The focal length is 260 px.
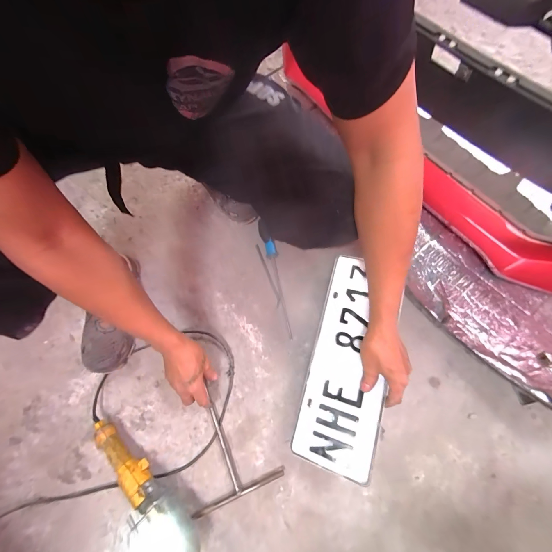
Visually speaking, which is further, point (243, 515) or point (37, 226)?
point (243, 515)

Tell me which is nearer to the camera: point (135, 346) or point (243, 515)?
point (243, 515)

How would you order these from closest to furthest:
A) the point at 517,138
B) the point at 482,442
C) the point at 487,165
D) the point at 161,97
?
the point at 517,138 < the point at 161,97 < the point at 482,442 < the point at 487,165

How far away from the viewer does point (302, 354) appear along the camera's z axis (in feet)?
1.822

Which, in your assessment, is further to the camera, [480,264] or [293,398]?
[480,264]

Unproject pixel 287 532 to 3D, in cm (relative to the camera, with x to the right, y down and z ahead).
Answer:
(2.0, 46.4, 46.5)

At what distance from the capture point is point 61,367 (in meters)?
0.572

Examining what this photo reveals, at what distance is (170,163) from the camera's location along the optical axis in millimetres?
486

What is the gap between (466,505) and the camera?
18.44 inches

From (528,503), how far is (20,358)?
1.058 m

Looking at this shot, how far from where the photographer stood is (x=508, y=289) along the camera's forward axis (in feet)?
1.881

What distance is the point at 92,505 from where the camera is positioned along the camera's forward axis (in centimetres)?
48.1

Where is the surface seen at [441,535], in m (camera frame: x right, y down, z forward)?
(0.292, 0.458, 0.454)

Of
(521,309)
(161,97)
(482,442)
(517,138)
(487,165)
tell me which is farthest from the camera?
(487,165)

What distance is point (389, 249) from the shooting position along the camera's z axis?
1.083 feet

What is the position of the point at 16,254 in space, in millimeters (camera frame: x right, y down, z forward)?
(-279, -23, 276)

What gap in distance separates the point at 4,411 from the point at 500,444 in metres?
1.005

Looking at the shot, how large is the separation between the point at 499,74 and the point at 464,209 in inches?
10.96

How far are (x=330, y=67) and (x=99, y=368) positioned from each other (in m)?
0.645

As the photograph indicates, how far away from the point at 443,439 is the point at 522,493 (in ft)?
0.492

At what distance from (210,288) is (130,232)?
0.253 meters

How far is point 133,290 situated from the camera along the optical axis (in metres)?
0.389

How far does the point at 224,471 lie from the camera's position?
0.504 meters
